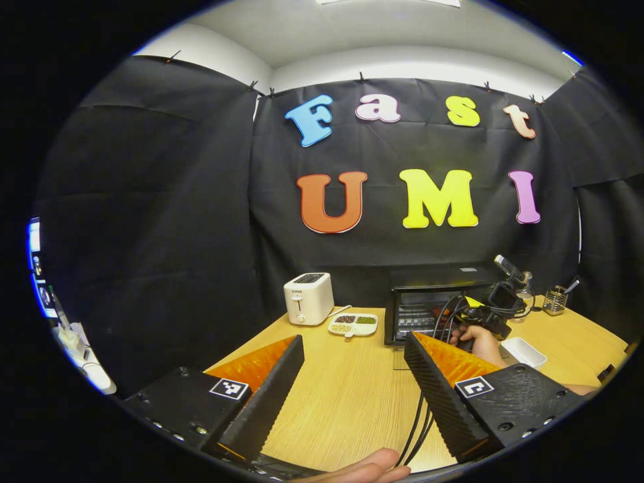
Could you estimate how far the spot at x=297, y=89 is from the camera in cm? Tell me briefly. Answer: The spot at x=297, y=89 is at a depth of 91.6 centimeters.
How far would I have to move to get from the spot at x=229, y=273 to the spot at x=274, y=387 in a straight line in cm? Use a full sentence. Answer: The actual distance between the spot at x=229, y=273 and the spot at x=274, y=387 is close to 80.8 centimeters.
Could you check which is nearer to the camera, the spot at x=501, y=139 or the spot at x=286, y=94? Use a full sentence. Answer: Between the spot at x=501, y=139 and the spot at x=286, y=94, the one that comes first in depth is the spot at x=501, y=139.
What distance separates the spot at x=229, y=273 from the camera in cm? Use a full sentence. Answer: The z-distance from the camera to the spot at x=229, y=273 is 80.8 centimeters.
